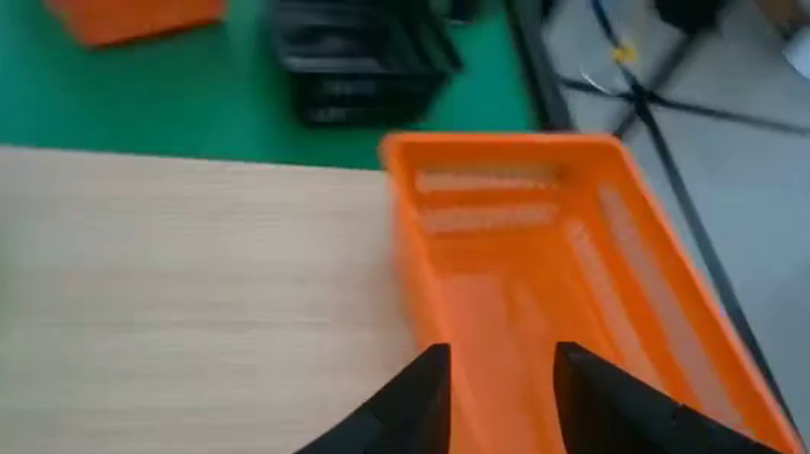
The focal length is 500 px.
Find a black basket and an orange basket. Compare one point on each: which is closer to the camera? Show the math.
Black basket: pixel (351, 32), depth ≈ 37.2 cm
Orange basket: pixel (110, 28), depth ≈ 29.0 cm
Depths: 29.0 < 37.2
Closer to the camera: orange basket
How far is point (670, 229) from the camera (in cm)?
19.9
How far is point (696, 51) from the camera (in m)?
2.296
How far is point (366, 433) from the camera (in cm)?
6.4
